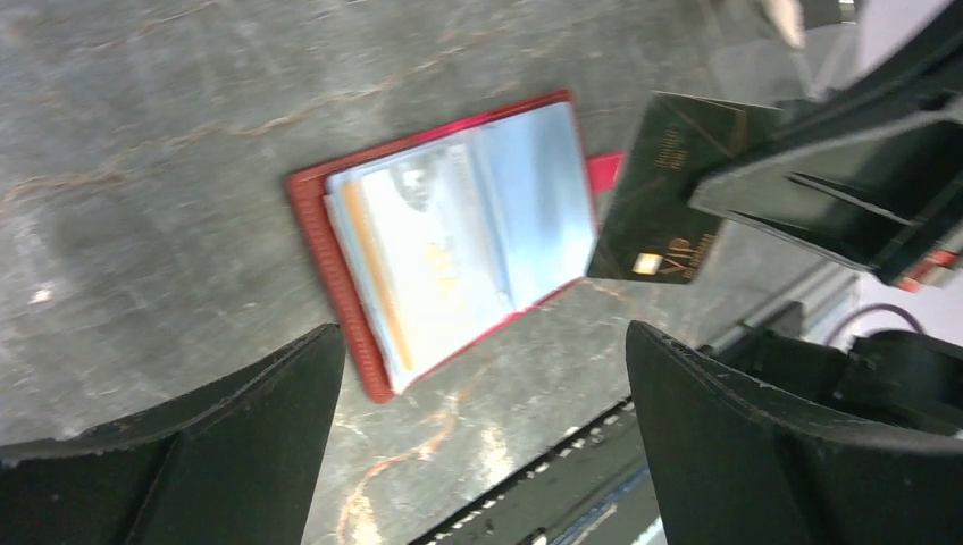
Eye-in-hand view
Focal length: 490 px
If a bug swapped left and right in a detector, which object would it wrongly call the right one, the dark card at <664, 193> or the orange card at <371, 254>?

The orange card.

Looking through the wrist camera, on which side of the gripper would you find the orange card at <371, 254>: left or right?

Left.

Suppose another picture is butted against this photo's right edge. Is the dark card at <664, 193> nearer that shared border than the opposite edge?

Yes.

